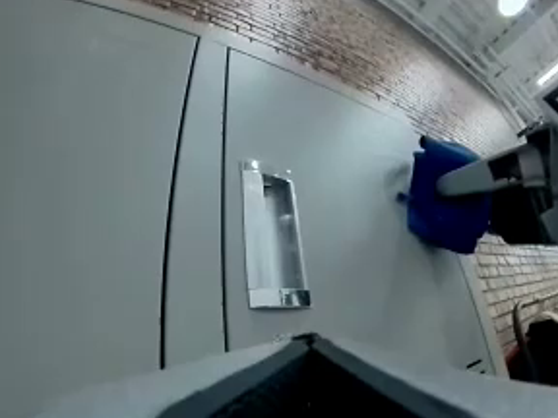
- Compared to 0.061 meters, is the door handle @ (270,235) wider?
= No
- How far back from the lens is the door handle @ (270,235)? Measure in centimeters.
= 18.8
